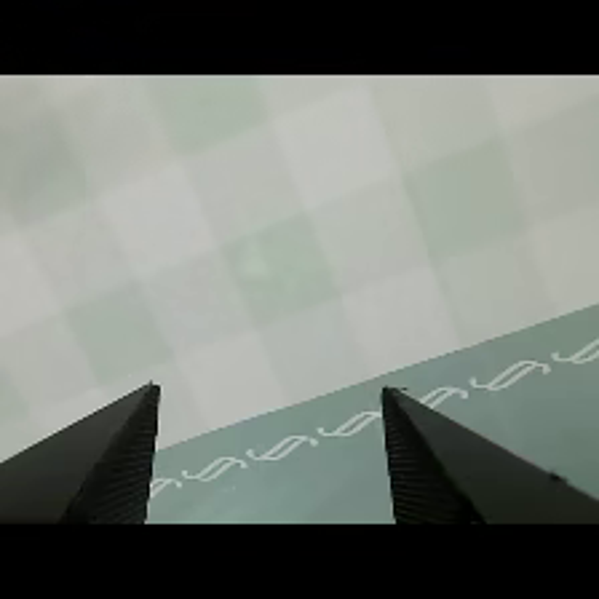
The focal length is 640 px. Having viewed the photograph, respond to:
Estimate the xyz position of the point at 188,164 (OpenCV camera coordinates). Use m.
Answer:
(-0.037, -0.059, 0.262)

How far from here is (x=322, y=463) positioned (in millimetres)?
298

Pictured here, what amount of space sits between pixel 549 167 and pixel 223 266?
0.445 feet

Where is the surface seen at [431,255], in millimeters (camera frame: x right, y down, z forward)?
(62, -22, 263)

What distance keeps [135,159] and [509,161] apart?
0.15 m

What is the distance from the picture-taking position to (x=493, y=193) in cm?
25.2

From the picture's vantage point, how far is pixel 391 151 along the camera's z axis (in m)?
0.25

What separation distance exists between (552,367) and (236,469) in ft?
0.49

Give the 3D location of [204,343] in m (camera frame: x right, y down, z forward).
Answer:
(-0.033, 0.015, 0.286)

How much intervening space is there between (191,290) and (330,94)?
0.326ft

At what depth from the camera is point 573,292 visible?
10.25 inches

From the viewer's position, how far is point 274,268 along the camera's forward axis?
272 mm

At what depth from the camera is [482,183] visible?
0.824 ft

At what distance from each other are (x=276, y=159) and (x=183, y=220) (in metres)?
0.05

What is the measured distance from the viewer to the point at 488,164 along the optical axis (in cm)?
24.9

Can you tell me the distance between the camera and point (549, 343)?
0.27 m

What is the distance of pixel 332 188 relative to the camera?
0.26 meters

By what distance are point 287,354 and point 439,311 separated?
68 mm
